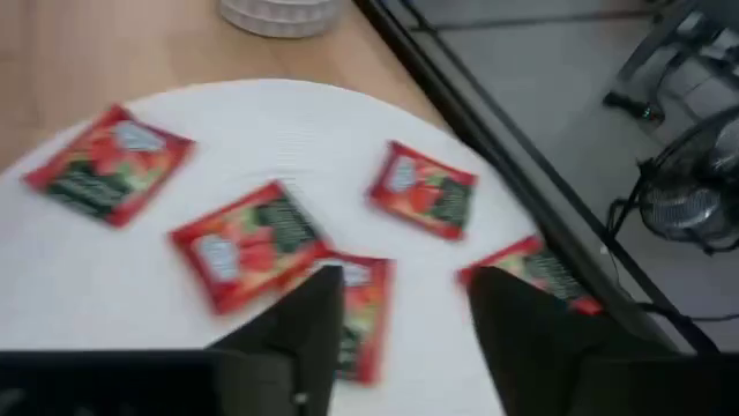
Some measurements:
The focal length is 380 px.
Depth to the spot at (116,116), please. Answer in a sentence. Measured from the camera, the spot at (116,116) is 257 mm away.
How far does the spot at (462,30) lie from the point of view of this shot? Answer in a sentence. The camera sees the spot at (462,30) at a depth of 2111 mm.
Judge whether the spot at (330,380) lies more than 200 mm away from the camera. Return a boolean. False
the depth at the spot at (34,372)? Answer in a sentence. The estimated depth of the spot at (34,372) from the camera is 34 mm.
